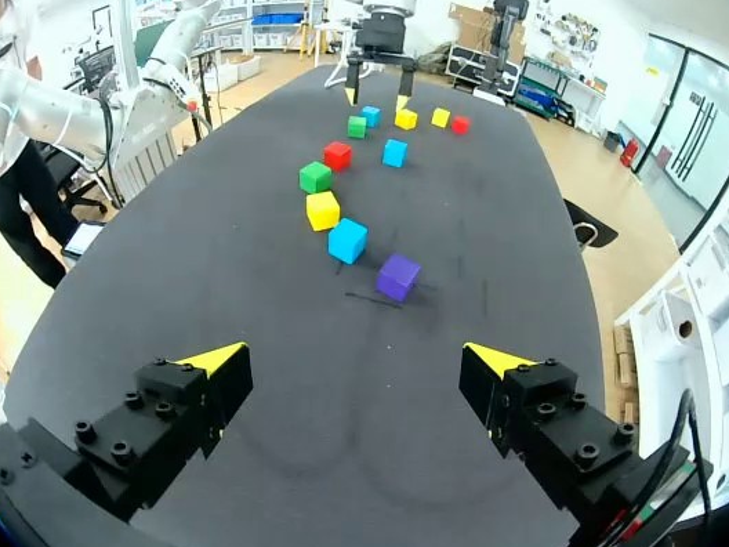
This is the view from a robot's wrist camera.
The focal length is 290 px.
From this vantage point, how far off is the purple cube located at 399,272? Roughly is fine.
11 inches
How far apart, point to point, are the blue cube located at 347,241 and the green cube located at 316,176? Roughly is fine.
5 inches
